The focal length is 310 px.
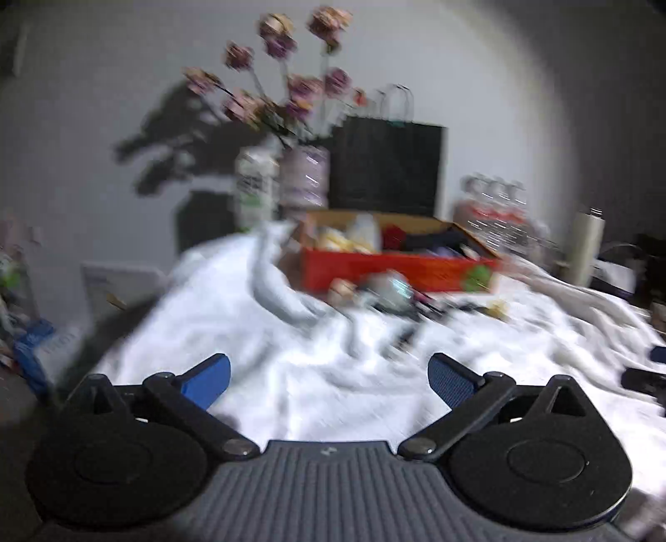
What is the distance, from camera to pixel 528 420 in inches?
2.38

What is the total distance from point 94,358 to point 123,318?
0.321 m

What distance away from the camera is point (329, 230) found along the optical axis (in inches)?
25.51

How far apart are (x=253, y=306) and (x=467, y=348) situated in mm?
294

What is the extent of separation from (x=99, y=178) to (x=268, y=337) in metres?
0.987

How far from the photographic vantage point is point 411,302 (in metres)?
0.418

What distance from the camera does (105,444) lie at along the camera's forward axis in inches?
1.89

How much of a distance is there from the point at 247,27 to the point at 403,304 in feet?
2.818

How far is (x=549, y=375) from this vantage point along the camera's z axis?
29.2 cm

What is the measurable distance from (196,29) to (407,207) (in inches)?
32.80

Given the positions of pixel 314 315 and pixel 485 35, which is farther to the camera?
pixel 485 35

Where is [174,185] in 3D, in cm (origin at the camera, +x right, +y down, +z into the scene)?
(-47.9, -28.7, 84.3)

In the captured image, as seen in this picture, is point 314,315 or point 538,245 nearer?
point 314,315

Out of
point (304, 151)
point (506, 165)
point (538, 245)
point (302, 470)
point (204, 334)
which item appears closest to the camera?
point (302, 470)

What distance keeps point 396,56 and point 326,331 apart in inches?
29.65

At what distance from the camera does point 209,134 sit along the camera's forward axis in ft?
2.571

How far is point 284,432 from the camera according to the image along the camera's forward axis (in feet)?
0.758

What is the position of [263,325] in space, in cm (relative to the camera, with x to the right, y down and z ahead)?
(-8.5, 5.9, 38.7)

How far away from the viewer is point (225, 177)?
32.60 inches

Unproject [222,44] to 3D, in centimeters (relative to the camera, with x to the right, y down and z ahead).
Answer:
(-31.1, -67.8, 67.6)

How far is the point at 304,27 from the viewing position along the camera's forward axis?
2.128 ft

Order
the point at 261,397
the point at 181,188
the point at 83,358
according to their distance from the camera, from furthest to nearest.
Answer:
the point at 83,358, the point at 181,188, the point at 261,397

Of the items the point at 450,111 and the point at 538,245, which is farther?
the point at 450,111
